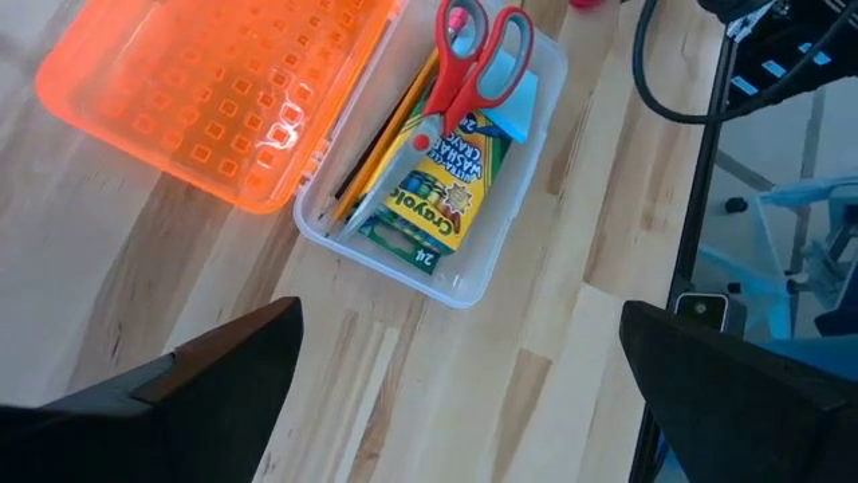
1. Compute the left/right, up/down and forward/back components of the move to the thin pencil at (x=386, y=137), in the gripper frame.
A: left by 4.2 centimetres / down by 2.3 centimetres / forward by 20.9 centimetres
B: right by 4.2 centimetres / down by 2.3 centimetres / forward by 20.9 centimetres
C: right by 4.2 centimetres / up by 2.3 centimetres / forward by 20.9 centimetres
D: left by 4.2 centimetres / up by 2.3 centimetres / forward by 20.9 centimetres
D
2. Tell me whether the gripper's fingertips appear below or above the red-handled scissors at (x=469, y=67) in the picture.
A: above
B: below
B
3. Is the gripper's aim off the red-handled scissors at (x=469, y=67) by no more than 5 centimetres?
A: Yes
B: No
B
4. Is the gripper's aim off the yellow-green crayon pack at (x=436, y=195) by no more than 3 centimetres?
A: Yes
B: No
A
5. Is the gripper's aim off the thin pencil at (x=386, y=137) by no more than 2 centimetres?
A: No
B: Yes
A
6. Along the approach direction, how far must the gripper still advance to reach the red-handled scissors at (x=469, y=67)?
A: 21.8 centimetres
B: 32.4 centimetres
A
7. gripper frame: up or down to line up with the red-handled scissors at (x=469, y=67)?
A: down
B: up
B
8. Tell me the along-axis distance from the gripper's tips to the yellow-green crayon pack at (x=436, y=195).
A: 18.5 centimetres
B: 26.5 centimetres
A
